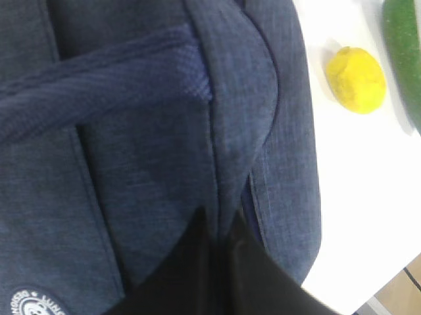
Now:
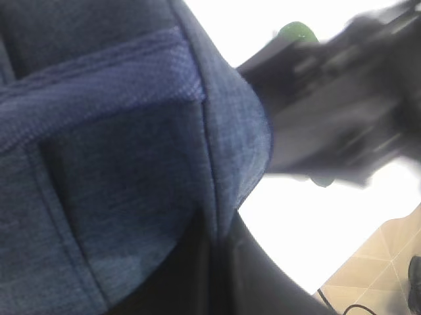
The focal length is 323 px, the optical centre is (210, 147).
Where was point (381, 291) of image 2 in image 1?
out of view
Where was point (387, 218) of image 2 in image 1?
out of view
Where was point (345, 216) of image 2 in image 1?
out of view
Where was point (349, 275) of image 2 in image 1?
out of view
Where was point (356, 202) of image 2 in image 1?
out of view
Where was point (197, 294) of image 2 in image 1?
on the gripper
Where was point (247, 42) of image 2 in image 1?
[328, 22]
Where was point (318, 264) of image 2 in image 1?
[409, 239]
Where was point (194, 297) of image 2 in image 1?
on the gripper
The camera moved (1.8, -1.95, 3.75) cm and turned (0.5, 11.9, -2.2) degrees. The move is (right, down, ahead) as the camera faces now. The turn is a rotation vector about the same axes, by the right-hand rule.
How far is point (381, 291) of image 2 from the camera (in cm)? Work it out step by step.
Match in image 1: out of view, so can't triangulate
Depth ≈ 170.1 cm
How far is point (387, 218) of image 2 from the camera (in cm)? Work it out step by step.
Match in image 1: out of view, so can't triangulate
Depth ≈ 42.8 cm
